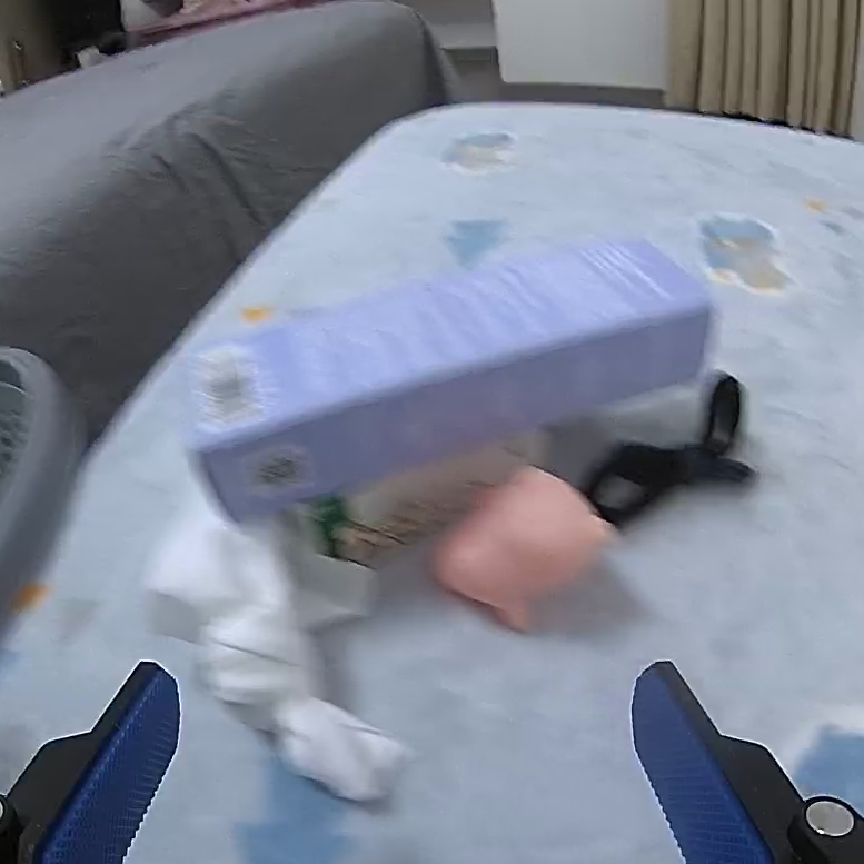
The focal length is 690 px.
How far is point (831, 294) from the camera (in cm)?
28.0
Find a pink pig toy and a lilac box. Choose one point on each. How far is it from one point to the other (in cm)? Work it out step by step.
Pink pig toy: at (534, 532), depth ≈ 17.2 cm
Lilac box: at (324, 401), depth ≈ 16.4 cm
Offset across the image ≈ 6.1 cm
Depth offset = 17.2 - 16.4 = 0.8 cm
Distance = sqrt(offset across the image^2 + depth offset^2) = sqrt(6.1^2 + 0.8^2) = 6.2 cm
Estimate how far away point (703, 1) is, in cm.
130.2
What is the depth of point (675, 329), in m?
0.179
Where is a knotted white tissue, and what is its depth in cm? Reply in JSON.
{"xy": [225, 593], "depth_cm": 17.2}
